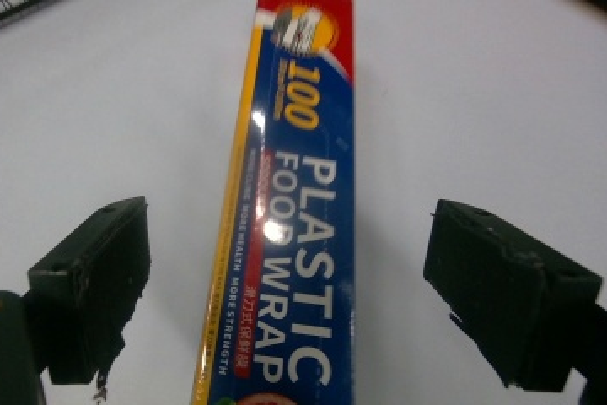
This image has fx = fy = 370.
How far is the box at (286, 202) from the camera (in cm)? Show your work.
Physical size ~ 5.2 cm
Endpoints: (224, 201), (354, 204)
Apparent size = sqrt((354 - 224)**2 + (204 - 201)**2) = 130 px
Distance = focal length * physical size / apparent size = 370 * 5.2 / 130 = 14.8 cm
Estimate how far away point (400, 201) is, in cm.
21.0
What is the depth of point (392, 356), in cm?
17.6
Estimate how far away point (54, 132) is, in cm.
21.3
